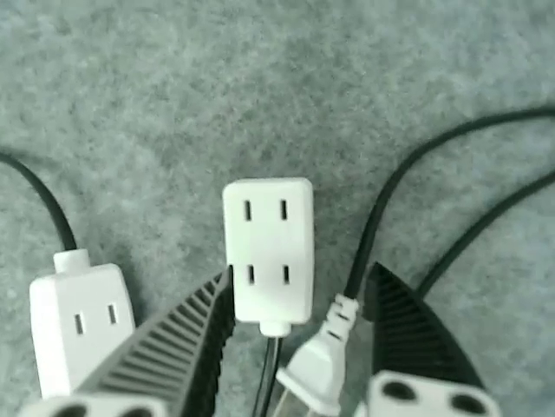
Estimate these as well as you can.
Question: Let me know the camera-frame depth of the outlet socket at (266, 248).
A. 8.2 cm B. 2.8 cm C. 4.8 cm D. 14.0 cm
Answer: D

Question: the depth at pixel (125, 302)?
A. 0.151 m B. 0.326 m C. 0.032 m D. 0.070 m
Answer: A

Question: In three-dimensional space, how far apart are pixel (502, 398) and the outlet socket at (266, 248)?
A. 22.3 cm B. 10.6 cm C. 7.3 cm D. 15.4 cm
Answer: B

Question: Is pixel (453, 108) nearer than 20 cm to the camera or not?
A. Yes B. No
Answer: A

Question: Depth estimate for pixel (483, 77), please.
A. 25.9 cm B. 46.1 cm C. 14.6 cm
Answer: C

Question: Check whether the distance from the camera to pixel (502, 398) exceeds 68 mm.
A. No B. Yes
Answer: B

